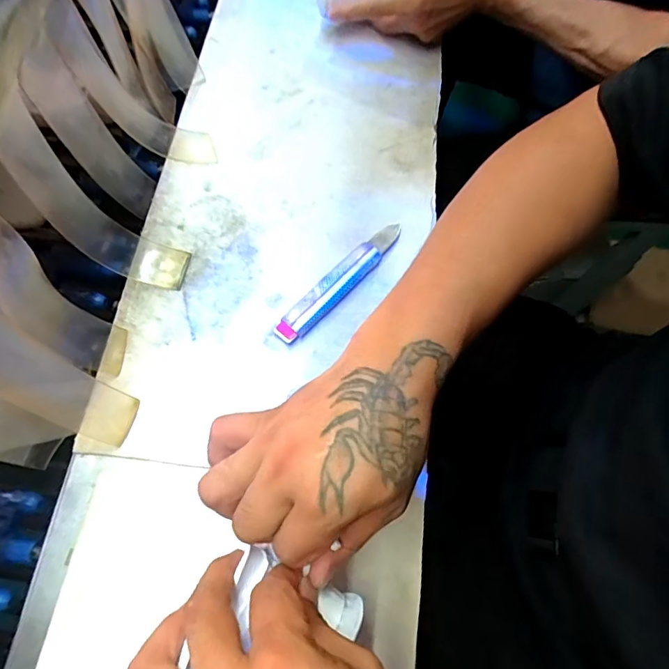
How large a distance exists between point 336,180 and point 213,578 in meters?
0.389

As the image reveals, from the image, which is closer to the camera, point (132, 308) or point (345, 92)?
point (132, 308)

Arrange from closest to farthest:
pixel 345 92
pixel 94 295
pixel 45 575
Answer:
pixel 45 575 < pixel 94 295 < pixel 345 92

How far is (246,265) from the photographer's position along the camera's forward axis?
46.1cm

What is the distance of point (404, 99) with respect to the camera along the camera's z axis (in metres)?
0.546

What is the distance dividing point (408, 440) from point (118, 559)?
0.267 metres

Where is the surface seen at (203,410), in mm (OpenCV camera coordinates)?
(-115, 67, 410)

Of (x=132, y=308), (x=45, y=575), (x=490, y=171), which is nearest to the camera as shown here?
(x=490, y=171)

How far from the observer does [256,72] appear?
1.794ft

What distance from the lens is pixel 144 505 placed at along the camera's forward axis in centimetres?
38.4

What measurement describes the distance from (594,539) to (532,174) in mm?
259

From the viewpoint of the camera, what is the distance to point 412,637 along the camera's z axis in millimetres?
350

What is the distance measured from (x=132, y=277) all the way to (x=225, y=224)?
0.343 ft

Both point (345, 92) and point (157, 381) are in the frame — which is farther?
point (345, 92)

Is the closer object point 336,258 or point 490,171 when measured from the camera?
point 490,171

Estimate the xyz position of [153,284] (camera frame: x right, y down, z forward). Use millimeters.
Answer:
(-173, -48, 449)

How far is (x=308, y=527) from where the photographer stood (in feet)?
0.762

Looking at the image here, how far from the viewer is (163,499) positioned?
1.274 feet

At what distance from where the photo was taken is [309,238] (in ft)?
1.545

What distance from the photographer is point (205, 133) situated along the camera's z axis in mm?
516

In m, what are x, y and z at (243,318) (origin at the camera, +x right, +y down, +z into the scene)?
(-0.085, -0.015, 0.438)

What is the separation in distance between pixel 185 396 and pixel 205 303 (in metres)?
0.090

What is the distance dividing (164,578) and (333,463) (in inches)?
9.00
